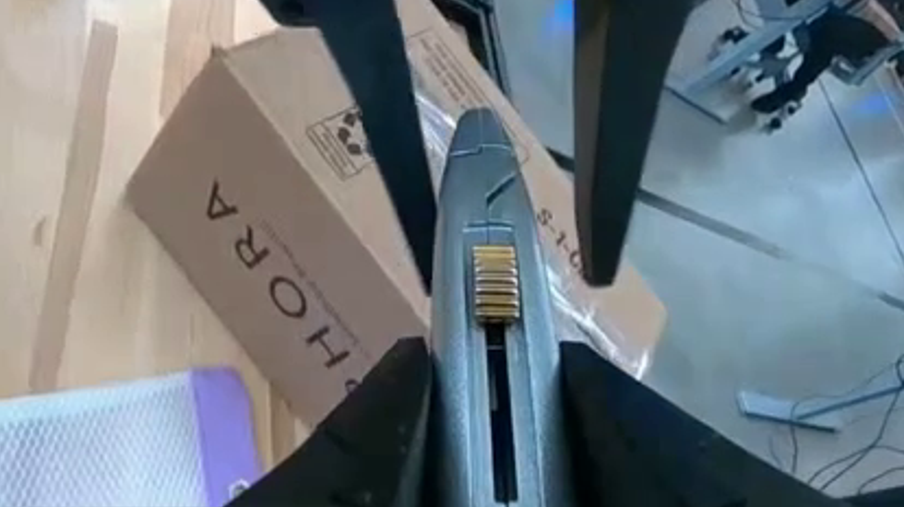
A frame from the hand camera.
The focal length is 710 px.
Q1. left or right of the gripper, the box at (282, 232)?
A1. left

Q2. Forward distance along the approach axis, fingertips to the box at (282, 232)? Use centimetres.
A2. 21.5

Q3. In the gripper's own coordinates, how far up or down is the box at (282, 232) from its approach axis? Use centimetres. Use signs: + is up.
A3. -5.2

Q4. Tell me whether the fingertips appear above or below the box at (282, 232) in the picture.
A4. below

